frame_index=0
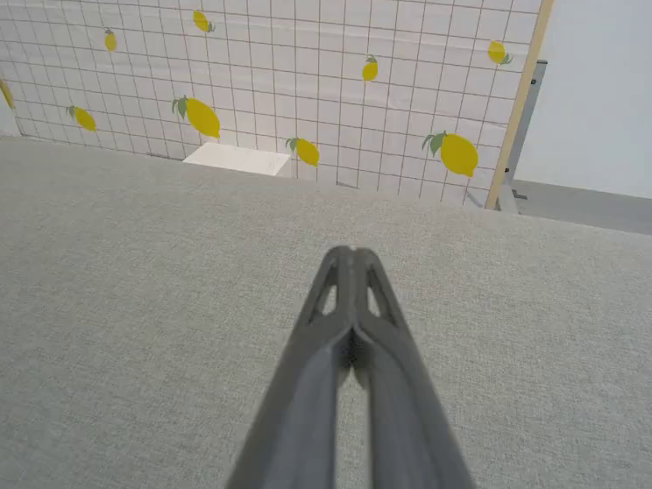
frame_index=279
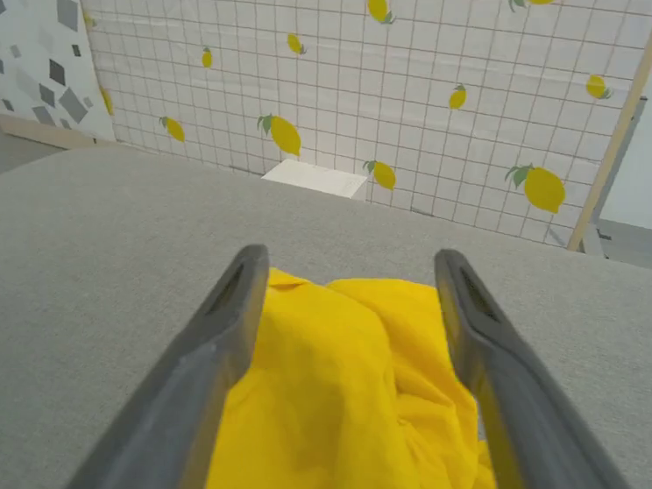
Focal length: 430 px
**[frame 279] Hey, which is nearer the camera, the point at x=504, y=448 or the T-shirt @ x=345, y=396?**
Between the point at x=504, y=448 and the T-shirt @ x=345, y=396, the one more in the foreground is the point at x=504, y=448.

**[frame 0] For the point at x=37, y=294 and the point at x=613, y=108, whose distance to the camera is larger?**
For the point at x=37, y=294 versus the point at x=613, y=108, the deeper object is the point at x=613, y=108.

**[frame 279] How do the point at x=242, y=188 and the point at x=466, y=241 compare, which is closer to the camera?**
Measured from the camera, the closer of the point at x=242, y=188 and the point at x=466, y=241 is the point at x=466, y=241.

